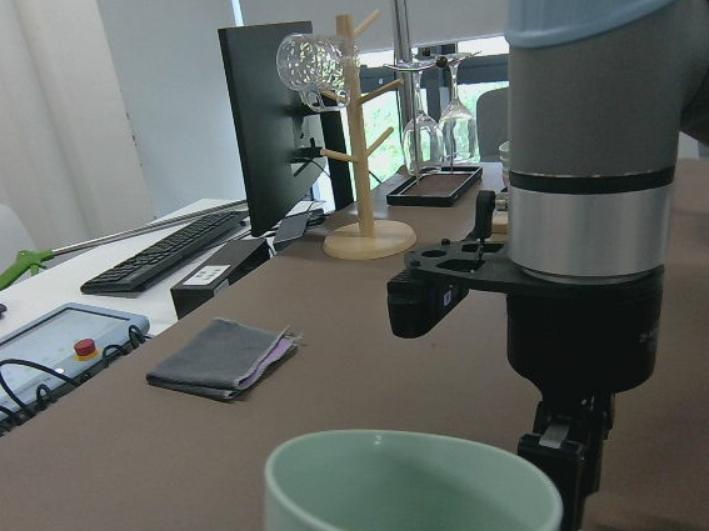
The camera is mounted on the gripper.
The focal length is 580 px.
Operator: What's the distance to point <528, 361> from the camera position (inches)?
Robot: The depth is 12.9 inches.
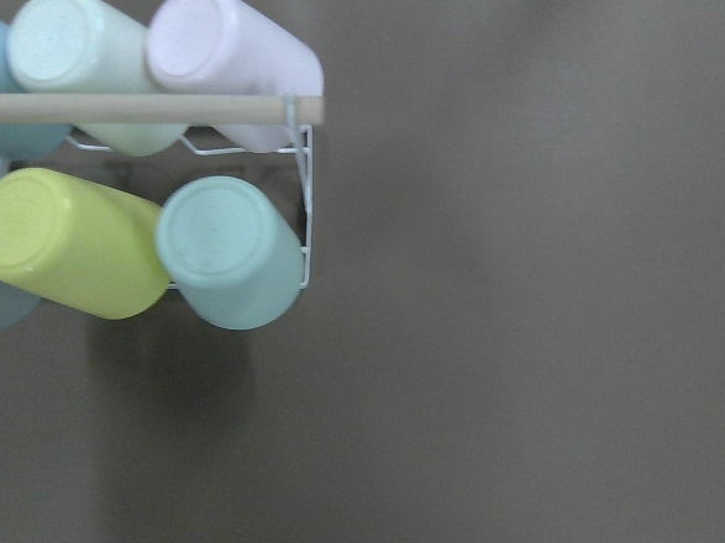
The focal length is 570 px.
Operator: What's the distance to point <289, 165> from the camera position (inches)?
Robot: The depth is 17.7 inches.
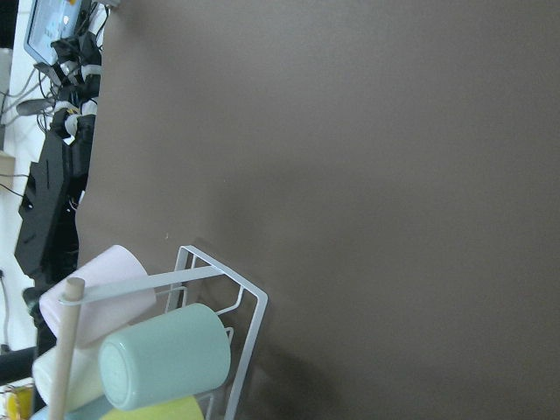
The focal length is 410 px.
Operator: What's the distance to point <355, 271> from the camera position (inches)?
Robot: The depth is 14.1 inches.
